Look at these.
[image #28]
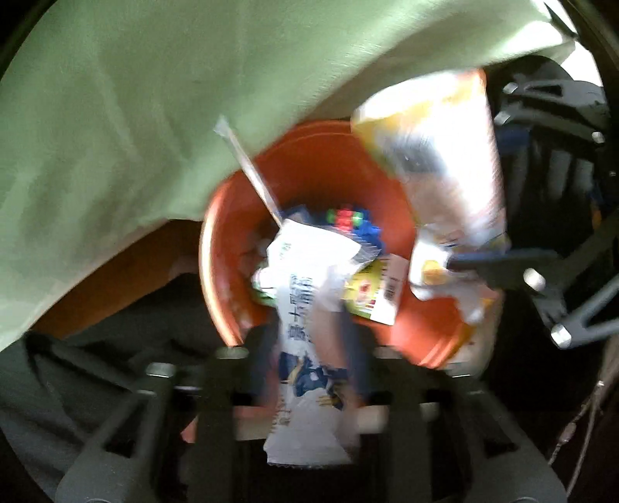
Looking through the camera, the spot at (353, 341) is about 10cm away.
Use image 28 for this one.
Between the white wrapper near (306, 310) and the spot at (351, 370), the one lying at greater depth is the white wrapper near (306, 310).
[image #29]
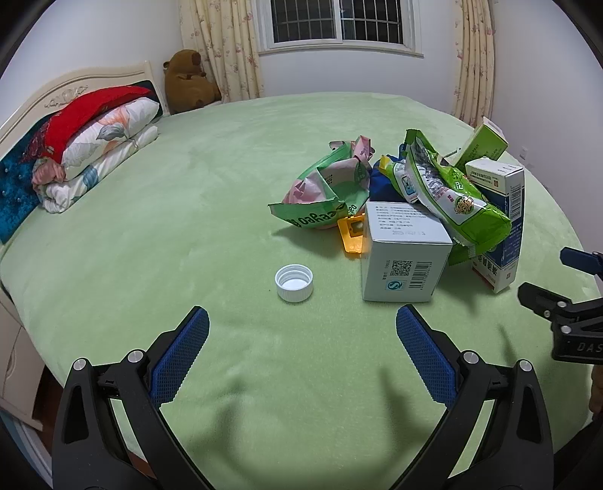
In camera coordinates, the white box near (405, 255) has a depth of 15cm.
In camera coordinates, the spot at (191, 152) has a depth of 50cm.
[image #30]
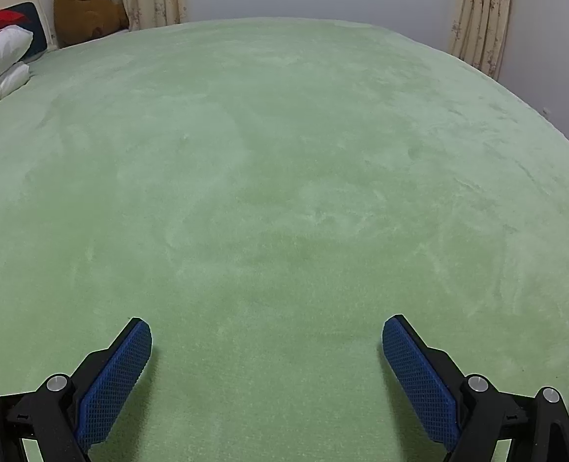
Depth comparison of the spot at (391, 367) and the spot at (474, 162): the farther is the spot at (474, 162).
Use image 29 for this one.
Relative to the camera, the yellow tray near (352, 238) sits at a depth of 23cm.
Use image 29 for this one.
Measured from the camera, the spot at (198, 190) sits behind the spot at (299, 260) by 10cm.
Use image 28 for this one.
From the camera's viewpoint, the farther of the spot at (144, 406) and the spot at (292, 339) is the spot at (292, 339).
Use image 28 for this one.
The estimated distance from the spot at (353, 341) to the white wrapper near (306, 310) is 3cm.
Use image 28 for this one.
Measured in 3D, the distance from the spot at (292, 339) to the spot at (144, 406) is 7cm.
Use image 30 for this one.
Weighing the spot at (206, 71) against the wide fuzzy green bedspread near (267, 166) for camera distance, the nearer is the wide fuzzy green bedspread near (267, 166).
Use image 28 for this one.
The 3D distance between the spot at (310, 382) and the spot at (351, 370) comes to 2cm.
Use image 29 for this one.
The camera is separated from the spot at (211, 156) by 44cm.
